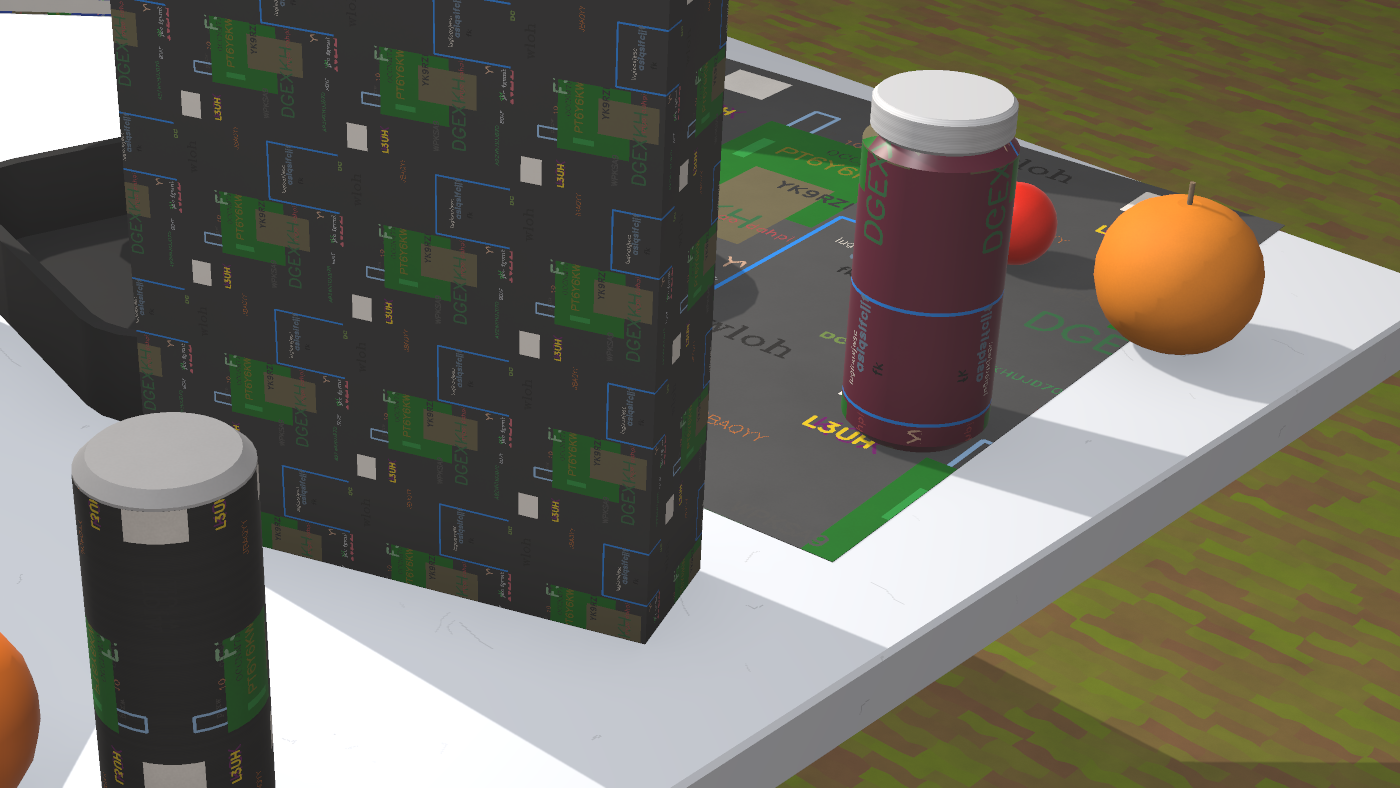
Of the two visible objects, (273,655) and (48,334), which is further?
(48,334)

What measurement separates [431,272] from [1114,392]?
353mm

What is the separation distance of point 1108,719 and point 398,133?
3.953ft

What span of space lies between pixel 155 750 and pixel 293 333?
0.612 feet

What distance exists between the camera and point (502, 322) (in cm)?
80.7

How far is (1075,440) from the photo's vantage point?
0.991 meters

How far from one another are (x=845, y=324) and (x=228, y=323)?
1.070ft

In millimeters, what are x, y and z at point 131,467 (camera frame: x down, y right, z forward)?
(21, -163, 679)

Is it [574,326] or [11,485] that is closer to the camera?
[574,326]

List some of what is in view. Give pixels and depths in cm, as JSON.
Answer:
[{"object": "jar", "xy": [930, 259], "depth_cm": 92.8}]

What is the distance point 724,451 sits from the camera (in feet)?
3.183

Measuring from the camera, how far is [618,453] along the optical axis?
2.668 feet

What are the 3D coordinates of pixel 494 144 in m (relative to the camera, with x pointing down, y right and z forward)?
(-0.082, -0.067, 0.777)

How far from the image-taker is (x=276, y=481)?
87.5 centimetres

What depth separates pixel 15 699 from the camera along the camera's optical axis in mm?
721

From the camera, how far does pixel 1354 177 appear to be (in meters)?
2.859

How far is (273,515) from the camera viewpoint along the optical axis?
0.883 m

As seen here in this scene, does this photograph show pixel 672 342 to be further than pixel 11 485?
No
